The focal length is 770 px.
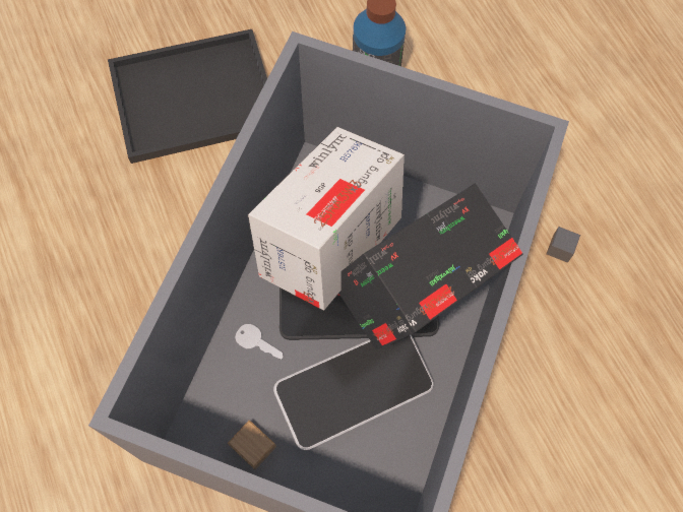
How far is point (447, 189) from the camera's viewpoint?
82.0 cm

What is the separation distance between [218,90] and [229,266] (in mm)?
246

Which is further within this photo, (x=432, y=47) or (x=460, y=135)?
(x=432, y=47)

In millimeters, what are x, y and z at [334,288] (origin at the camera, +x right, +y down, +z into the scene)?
(-5, 26, 612)

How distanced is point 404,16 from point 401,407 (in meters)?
0.472

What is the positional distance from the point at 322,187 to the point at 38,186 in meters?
0.381

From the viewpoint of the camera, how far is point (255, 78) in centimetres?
87.7

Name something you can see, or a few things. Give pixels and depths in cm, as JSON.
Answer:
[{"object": "block", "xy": [252, 444], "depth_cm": 69.9}, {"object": "box", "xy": [327, 215], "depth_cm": 57.7}, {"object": "tray", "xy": [186, 93], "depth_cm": 86.8}]

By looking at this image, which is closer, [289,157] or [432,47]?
[289,157]

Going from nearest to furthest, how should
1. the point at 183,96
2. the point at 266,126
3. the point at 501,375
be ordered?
the point at 266,126, the point at 501,375, the point at 183,96

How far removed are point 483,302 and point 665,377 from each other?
0.628 ft

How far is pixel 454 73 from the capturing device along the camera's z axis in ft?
2.911

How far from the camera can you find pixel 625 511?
0.695 m

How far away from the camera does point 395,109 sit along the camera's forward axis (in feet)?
2.380

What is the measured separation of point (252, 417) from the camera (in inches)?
28.53

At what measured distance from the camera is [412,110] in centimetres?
71.7

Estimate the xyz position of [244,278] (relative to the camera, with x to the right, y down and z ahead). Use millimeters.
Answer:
(-98, 23, 780)

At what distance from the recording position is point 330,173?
0.607 metres
